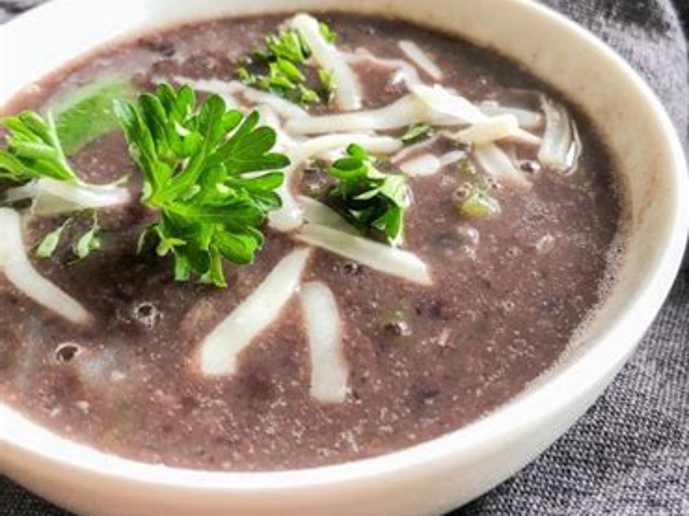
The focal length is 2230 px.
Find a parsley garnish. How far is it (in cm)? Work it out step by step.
Location: (202, 179)
Edge pixels: (164, 82), (224, 284)
Span in the image = sqrt((224 - 164)^2 + (284 - 82)^2) = 211 px
Actual span ≈ 4.1 cm
Distance = focal length * actual span / span in the image = 2230 * 4.1 / 211 = 43.3 cm
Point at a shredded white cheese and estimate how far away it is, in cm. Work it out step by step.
Location: (358, 120)
Edge pixels: (285, 129), (423, 110)
Span in the image = sqrt((423 - 285)^2 + (129 - 110)^2) = 139 px
Actual span ≈ 3.0 cm
Distance = focal length * actual span / span in the image = 2230 * 3.0 / 139 = 48.1 cm
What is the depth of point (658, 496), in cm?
44.0
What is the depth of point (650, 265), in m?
0.433
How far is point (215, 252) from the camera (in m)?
0.432
